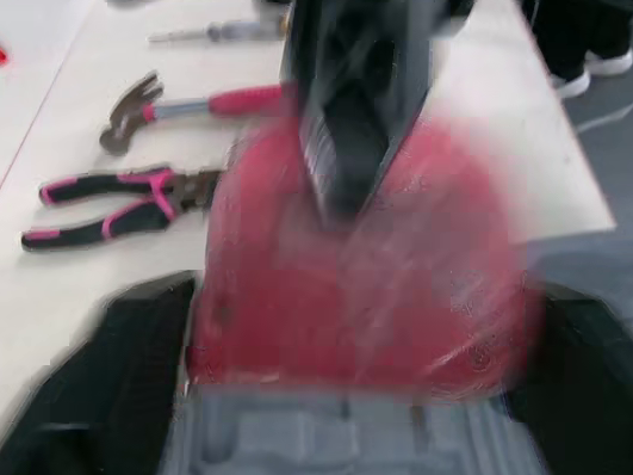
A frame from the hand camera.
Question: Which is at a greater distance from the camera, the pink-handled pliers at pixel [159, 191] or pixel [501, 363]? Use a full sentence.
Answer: In this photo, of the pink-handled pliers at pixel [159, 191] and pixel [501, 363], the more distant one is the pink-handled pliers at pixel [159, 191].

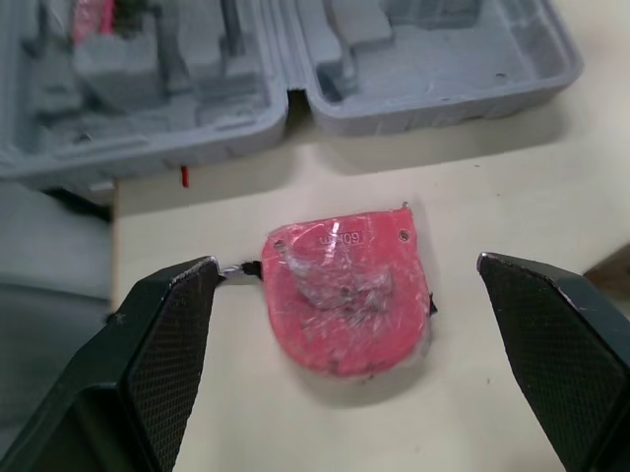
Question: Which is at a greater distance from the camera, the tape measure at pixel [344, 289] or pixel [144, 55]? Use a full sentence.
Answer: In this photo, of the tape measure at pixel [344, 289] and pixel [144, 55], the more distant one is pixel [144, 55].

